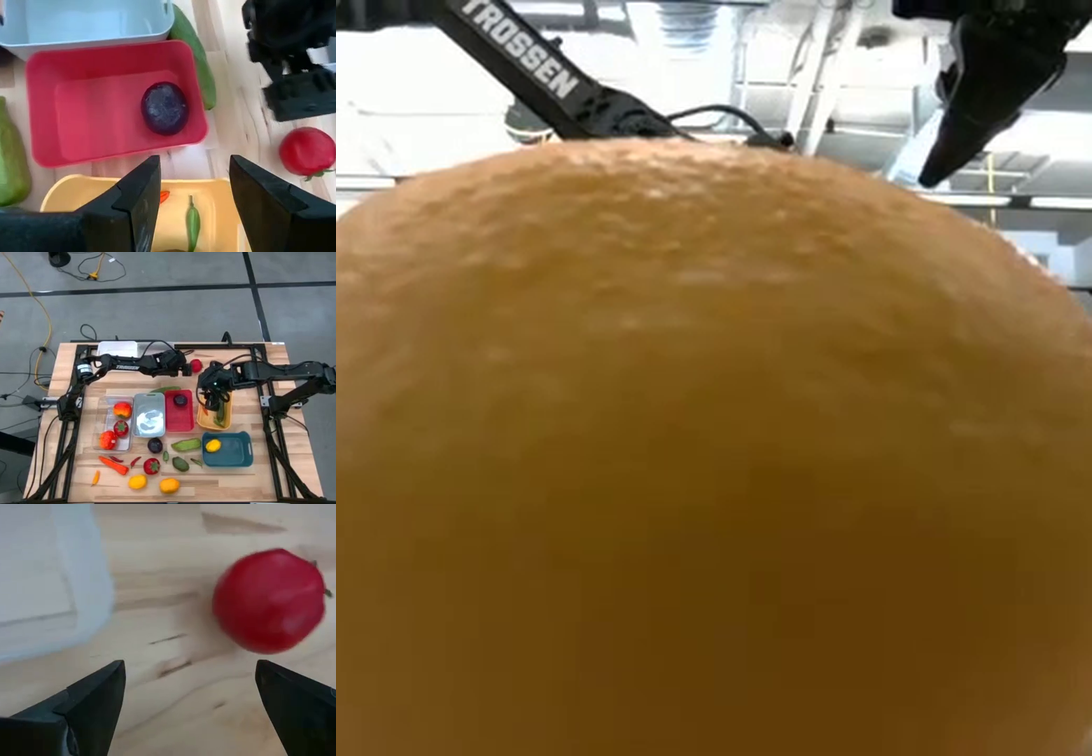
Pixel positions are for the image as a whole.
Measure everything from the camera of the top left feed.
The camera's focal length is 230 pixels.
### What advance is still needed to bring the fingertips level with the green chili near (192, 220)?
13.0 cm

